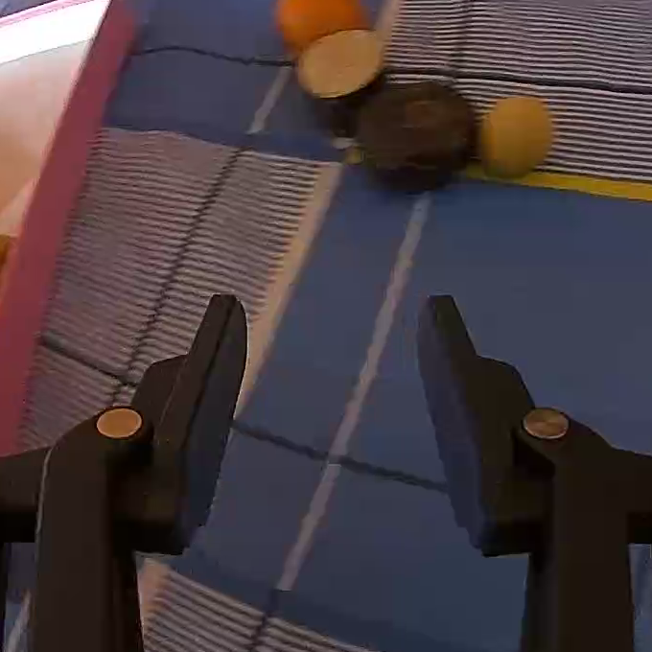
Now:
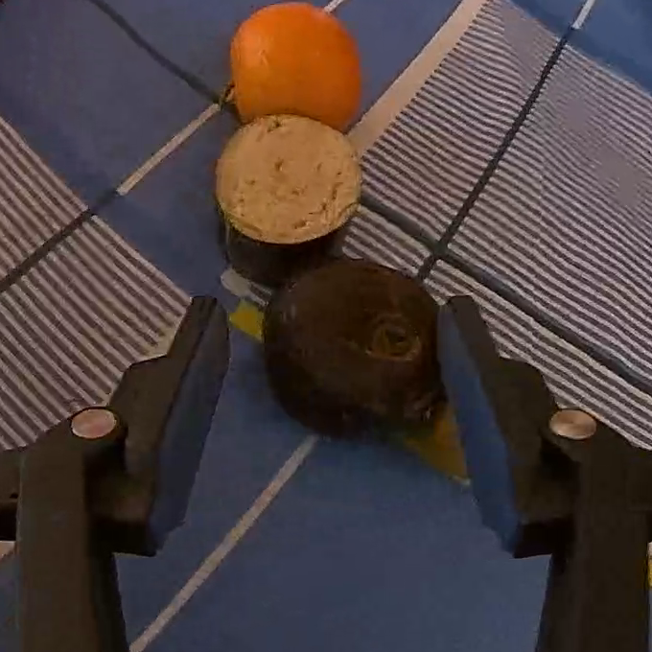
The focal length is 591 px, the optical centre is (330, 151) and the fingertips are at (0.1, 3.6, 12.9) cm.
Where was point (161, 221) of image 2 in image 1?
[284, 134]
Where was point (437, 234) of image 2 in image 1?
[450, 67]
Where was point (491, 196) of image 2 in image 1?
[474, 33]
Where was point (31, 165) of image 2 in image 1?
[189, 144]
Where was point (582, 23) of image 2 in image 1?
out of view
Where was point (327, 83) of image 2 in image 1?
[340, 12]
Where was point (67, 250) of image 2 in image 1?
[235, 173]
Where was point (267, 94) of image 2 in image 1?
[310, 32]
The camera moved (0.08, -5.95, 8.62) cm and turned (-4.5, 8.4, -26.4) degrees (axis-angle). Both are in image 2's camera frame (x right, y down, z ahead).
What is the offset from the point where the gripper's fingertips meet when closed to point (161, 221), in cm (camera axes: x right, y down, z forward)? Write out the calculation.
In image 1: (284, 134)
Lens distortion: small
Corrected for the turn = (284, 134) rotated by (4.5, -8.4, 26.4) degrees = (221, 49)
Disparity in y = 49 - 221 = -172 px
Pixels from centre = 49 - 151 = -102 px
Depth = (focal length * move down - pixels from centre * move ahead) / disparity = (591 * (-5.95) - (-102) * 8.62) / (-172) = (-3516.45 - (-879.24)) / (-172) = -2637.21 / (-172) = 15.3 cm
Right of the camera ~ -4.5 cm
Down from the camera ~ 1.9 cm
Offset = (right, down, depth) - fingertips = (-4.5, 1.9, 15.3) - (0.1, 3.6, 12.9) = (-4.6, -1.7, 2.4) cm
Between the fingers? no
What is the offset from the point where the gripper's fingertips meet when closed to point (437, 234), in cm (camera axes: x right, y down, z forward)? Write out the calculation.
In image 1: (450, 67)
Lens distortion: small
Corrected for the turn = (450, 67) rotated by (4.5, -8.4, 26.4) degrees = (400, 65)
Disparity in y = 65 - 234 = -169 px
Pixels from centre = 65 - 151 = -86 px
Depth = (focal length * move down - pixels from centre * move ahead) / disparity = (591 * (-5.95) - (-86) * 8.62) / (-169) = (-3516.45 - (-741.32)) / (-169) = -2775.13 / (-169) = 16.4 cm
Right of the camera = (x - centre x) * depth / focal length = (437 - 330) * 16.4 / 591 = 3.0 cm
Down from the camera = (y - centre y) * depth / focal length = (234 - 151) * 16.4 / 591 = 2.3 cm
Offset = (right, down, depth) - fingertips = (3.0, 2.3, 16.4) - (0.1, 3.6, 12.9) = (2.9, -1.3, 3.5) cm
Between the fingers? no
